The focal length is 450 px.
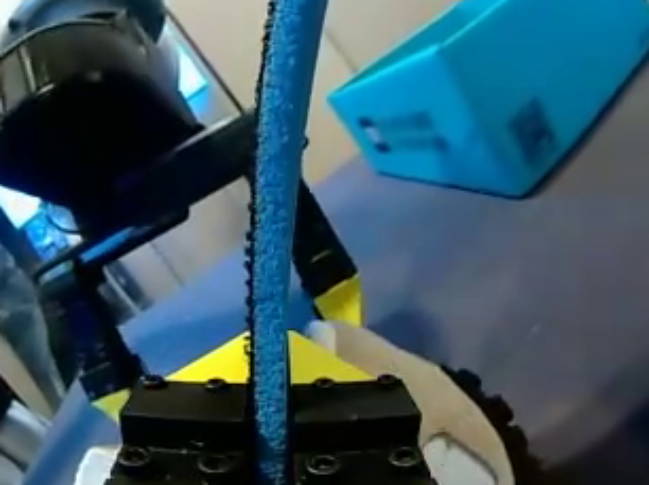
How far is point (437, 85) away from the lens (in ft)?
1.106

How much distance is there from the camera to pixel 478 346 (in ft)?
0.815

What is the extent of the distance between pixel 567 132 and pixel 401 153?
21.8 centimetres

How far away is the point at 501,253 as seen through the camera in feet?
1.012

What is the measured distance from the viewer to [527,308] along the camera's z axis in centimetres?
24.5

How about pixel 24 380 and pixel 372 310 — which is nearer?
pixel 372 310

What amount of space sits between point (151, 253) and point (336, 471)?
2099 millimetres

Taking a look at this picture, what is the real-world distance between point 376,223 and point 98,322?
381mm

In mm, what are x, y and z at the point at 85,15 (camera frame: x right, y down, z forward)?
(-109, -102, 164)

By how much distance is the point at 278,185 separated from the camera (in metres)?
0.075

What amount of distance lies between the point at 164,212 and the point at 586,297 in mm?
219

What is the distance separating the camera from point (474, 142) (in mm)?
352

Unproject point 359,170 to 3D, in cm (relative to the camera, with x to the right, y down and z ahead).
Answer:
(6.1, -12.3, 76.5)

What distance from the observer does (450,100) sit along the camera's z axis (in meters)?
0.337

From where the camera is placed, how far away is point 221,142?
6.57 inches

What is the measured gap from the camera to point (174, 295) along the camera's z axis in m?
0.847

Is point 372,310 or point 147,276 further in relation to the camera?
point 147,276

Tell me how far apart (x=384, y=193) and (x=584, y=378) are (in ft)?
1.410

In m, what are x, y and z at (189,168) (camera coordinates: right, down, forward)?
(-0.052, -0.028, 0.167)

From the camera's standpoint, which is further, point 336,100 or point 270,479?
point 336,100

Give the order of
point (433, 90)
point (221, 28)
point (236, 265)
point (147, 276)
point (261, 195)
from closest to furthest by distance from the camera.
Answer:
point (261, 195)
point (433, 90)
point (236, 265)
point (221, 28)
point (147, 276)

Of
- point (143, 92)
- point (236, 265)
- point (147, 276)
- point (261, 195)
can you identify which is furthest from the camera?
point (147, 276)

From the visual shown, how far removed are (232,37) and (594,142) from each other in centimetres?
181.6
